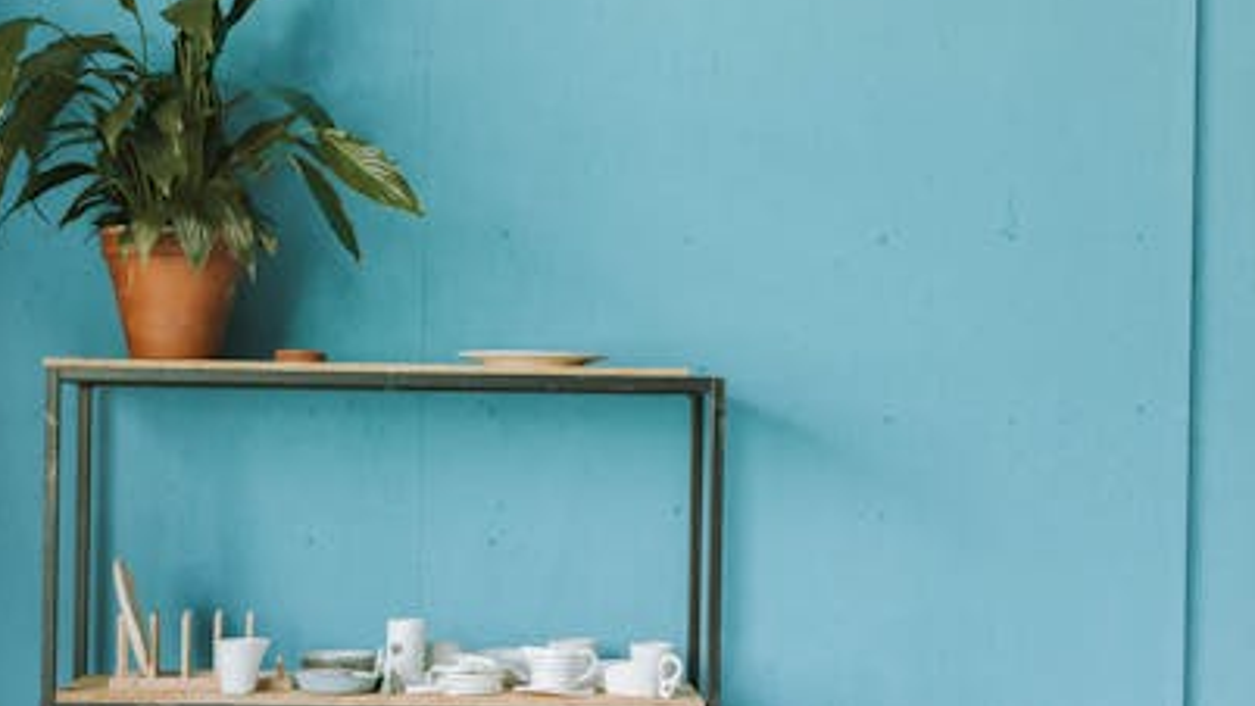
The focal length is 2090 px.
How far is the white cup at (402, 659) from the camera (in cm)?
320.8
